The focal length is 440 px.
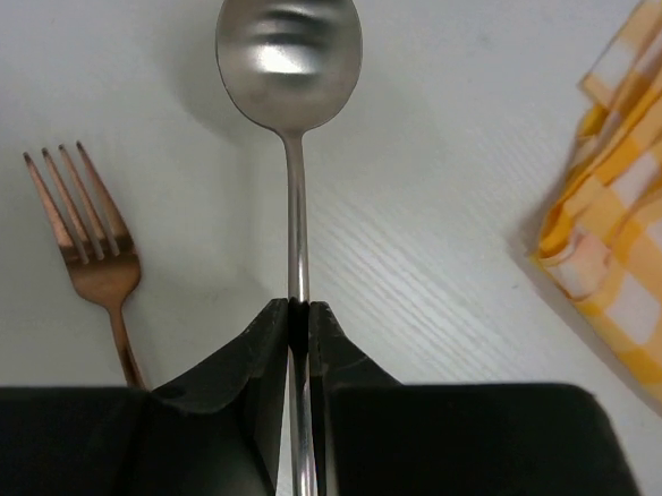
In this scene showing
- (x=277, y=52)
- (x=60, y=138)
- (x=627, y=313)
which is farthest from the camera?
(x=627, y=313)

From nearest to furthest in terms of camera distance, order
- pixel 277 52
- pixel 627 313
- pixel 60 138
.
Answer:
1. pixel 277 52
2. pixel 60 138
3. pixel 627 313

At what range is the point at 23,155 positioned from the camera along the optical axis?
164 mm

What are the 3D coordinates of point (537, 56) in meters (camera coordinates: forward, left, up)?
(0.211, -0.097, 0.090)

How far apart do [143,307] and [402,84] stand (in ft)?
0.473

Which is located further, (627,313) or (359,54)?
(627,313)

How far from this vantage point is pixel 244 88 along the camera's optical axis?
0.468 feet

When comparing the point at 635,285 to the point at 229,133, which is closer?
the point at 229,133

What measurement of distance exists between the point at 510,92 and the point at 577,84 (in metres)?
0.037

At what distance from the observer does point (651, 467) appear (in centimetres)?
22.9

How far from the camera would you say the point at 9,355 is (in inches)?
6.43

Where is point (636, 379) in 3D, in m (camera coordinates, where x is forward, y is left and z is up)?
(0.225, -0.156, -0.068)

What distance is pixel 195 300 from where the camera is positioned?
0.178 metres

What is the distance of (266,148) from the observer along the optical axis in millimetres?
184

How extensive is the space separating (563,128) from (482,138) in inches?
1.73

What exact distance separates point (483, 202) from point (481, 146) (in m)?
0.025

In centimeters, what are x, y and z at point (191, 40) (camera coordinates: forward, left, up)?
(17.7, 5.6, 8.3)

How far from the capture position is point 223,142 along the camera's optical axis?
0.590ft

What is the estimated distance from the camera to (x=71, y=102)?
167mm

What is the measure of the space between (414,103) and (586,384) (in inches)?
6.36

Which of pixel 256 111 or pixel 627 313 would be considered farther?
pixel 627 313

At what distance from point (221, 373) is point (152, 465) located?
5.3cm

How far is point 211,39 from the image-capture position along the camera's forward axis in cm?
17.9
